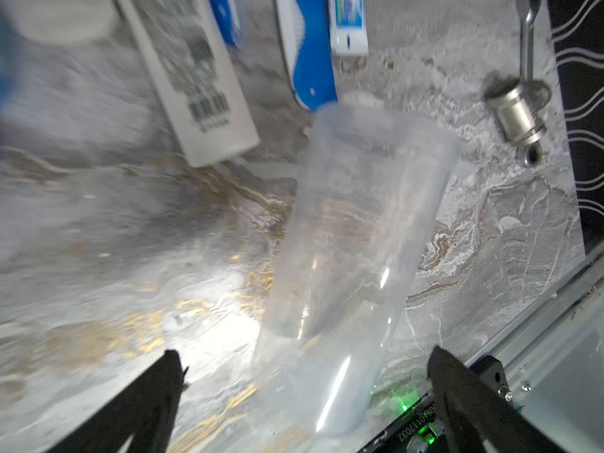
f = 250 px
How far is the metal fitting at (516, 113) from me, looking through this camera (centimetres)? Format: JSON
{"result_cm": 19.5}
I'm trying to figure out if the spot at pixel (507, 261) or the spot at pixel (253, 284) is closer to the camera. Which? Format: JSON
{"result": "spot at pixel (253, 284)"}
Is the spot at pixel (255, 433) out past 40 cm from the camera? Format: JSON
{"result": false}
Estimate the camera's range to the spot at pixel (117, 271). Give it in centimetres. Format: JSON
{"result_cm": 14.9}
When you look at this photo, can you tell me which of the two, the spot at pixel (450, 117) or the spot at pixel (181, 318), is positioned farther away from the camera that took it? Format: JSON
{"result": "spot at pixel (450, 117)"}
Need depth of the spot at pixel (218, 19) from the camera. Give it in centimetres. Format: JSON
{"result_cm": 14.6}
